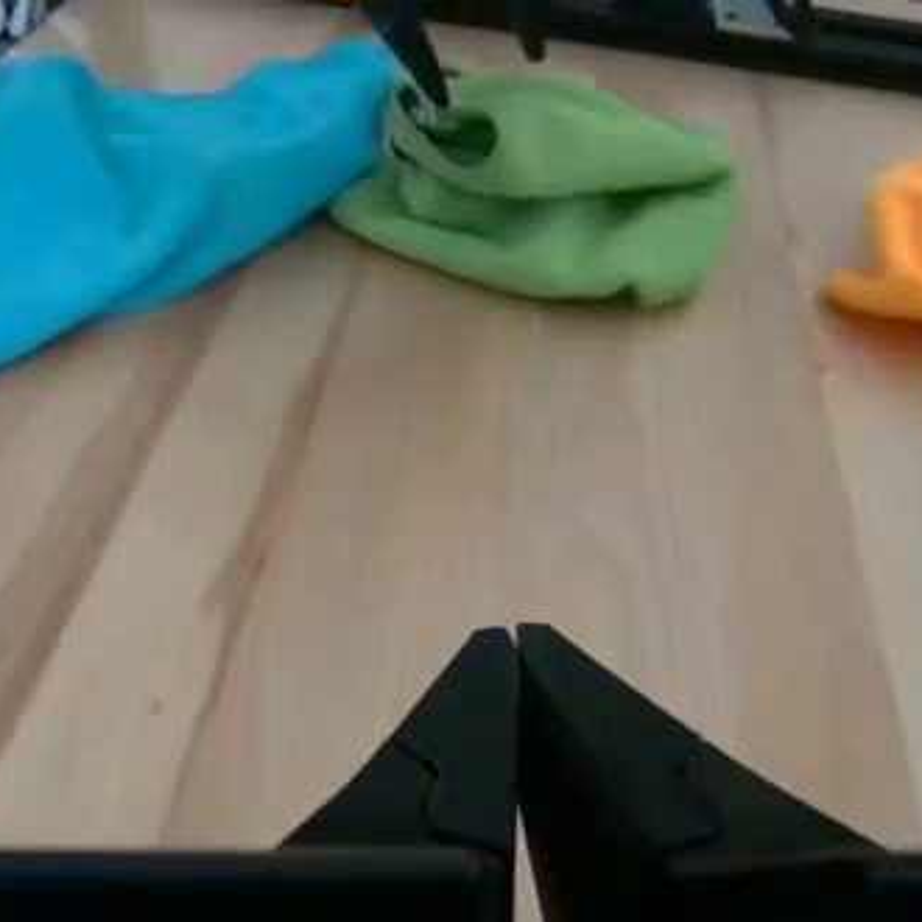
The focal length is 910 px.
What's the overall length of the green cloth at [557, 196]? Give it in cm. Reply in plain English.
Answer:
About 14.7 cm, I think.
